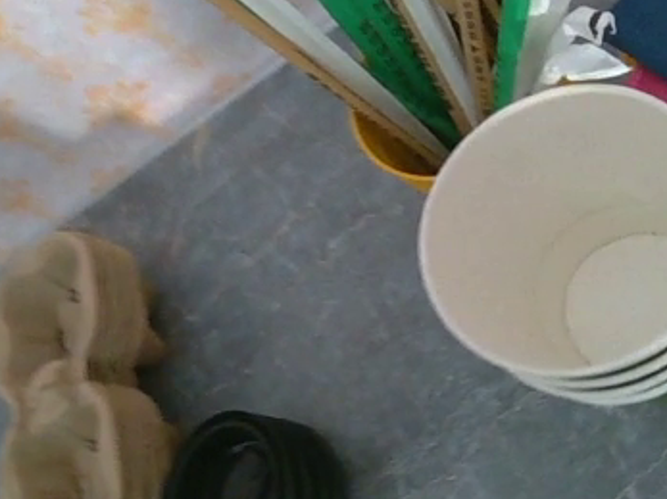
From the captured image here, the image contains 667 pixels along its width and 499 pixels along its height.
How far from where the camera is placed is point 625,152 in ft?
0.796

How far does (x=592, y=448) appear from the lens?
1.137 feet

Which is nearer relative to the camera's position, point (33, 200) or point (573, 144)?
point (573, 144)

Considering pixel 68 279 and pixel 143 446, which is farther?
pixel 68 279

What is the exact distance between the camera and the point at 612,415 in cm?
34.6

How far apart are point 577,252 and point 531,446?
108 millimetres

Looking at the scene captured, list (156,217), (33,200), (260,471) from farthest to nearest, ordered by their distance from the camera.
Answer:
(33,200) → (156,217) → (260,471)

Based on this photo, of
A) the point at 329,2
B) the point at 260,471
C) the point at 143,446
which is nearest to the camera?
the point at 329,2

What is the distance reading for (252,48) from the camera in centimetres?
55.2

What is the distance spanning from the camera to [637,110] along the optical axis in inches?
8.52

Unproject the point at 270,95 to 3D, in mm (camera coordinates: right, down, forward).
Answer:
(-45, -109, 533)

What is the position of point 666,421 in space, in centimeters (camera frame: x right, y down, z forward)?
(14.7, 7.6, 33.3)

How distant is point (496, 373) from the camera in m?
0.383

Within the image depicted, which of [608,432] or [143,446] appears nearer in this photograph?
[608,432]

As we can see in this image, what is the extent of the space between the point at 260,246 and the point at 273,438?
16.1cm

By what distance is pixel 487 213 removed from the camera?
0.257 metres

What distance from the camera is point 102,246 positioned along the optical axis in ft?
1.596

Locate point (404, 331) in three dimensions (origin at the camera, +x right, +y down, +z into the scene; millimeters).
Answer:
(39, 46, 419)

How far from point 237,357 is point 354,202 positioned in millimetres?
125

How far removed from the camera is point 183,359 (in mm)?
508

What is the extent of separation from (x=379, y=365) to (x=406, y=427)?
3.9 centimetres

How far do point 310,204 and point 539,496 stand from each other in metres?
0.225

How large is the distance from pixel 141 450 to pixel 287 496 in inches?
4.33
